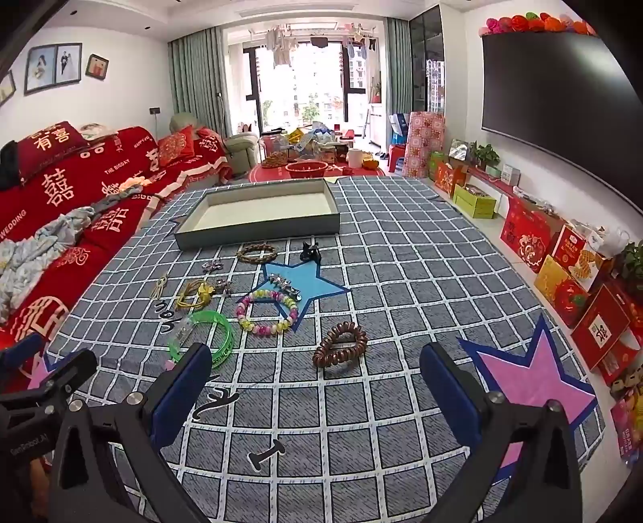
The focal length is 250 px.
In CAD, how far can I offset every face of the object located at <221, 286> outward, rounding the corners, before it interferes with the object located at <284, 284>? 0.052 meters
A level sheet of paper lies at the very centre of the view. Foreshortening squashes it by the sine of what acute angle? 35 deg
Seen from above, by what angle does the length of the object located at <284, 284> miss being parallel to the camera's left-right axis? 49 deg
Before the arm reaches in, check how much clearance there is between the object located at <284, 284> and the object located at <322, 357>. 0.066 meters
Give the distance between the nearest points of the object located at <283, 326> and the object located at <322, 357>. 0.041 meters
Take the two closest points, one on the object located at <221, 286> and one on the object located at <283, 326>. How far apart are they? 0.031 meters
